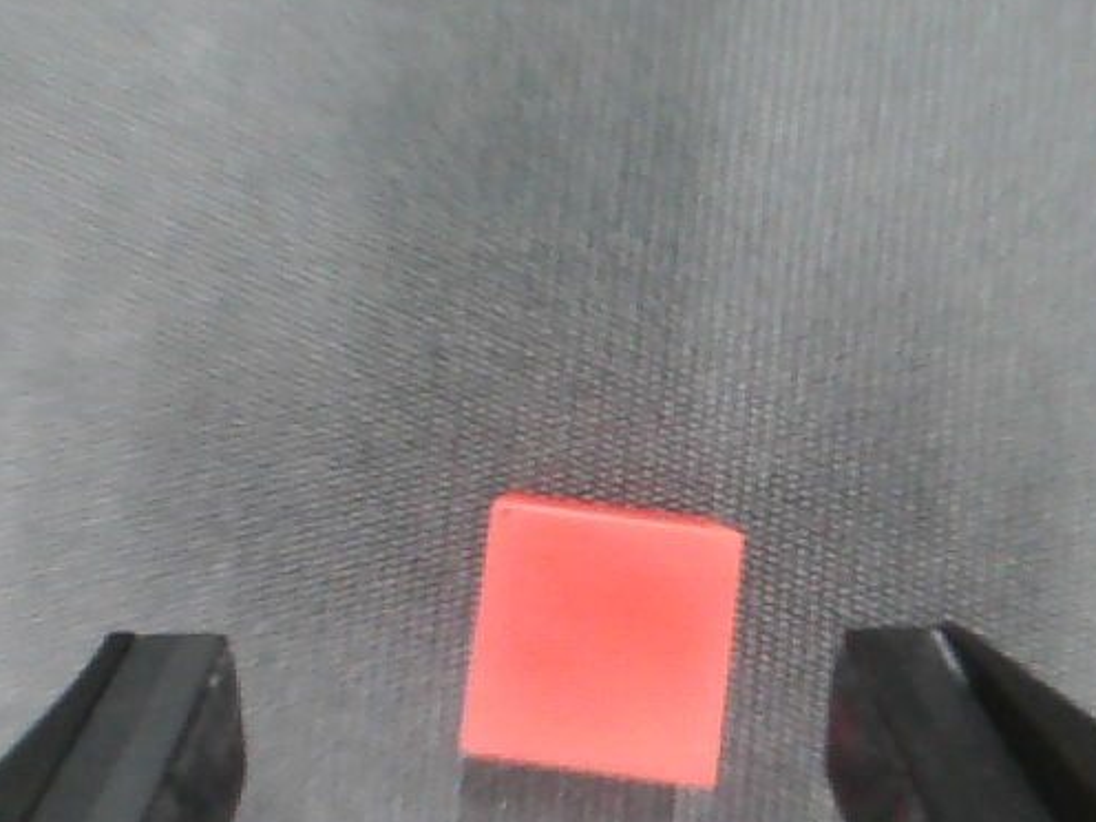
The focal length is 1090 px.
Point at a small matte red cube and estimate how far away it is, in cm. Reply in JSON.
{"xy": [604, 626], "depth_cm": 13.9}
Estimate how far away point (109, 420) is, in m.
0.177
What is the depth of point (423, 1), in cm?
17.9
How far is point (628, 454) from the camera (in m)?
0.175
